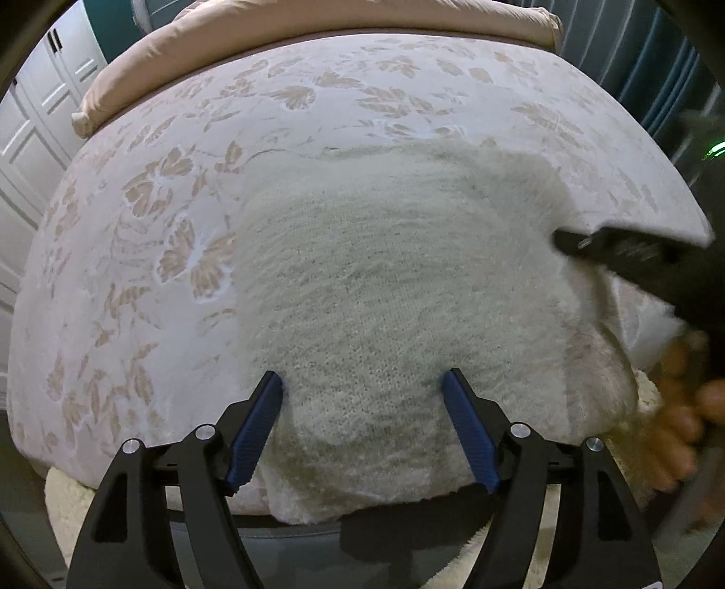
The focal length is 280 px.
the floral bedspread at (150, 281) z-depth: 212 mm.
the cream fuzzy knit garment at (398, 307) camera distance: 127 mm.
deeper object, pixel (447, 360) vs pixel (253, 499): Pixel (253, 499).
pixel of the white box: Not in view.
